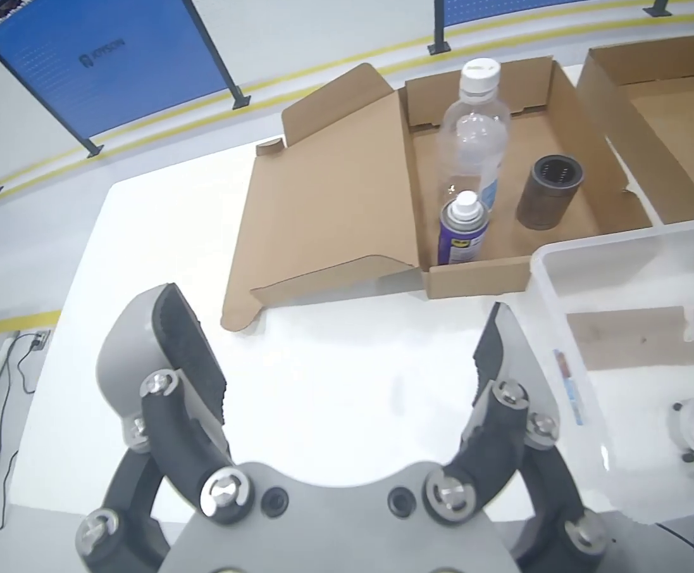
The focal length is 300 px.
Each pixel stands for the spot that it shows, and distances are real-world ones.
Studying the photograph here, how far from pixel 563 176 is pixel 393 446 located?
0.338 meters

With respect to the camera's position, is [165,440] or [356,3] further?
[356,3]

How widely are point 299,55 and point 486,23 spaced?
1.259 metres

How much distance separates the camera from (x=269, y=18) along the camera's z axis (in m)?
1.846

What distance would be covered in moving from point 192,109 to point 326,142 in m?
2.542

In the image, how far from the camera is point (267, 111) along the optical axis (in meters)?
2.142

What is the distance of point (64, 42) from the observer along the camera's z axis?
181.3 cm

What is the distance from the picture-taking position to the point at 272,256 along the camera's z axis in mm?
411

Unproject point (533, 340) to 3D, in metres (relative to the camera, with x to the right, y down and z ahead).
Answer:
(0.191, 0.055, 0.312)

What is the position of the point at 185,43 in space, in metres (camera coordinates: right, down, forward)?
(-1.097, -1.651, 1.923)

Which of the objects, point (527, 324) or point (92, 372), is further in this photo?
point (92, 372)

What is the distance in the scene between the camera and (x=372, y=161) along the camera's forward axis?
400 millimetres

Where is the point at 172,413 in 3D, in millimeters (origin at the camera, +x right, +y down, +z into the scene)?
(-46, 33, 76)

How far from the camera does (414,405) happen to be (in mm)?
309

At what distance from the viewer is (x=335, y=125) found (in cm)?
47.9

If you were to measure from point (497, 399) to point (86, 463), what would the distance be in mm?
503

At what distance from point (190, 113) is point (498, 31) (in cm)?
231.5

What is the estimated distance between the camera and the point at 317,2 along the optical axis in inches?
70.59

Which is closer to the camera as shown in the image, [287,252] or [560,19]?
[287,252]

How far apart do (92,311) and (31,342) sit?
5.773 ft

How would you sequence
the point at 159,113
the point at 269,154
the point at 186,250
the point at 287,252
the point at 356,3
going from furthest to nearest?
1. the point at 159,113
2. the point at 356,3
3. the point at 269,154
4. the point at 186,250
5. the point at 287,252

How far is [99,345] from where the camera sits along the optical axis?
0.437 metres

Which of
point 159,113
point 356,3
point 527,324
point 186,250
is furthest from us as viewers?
point 159,113
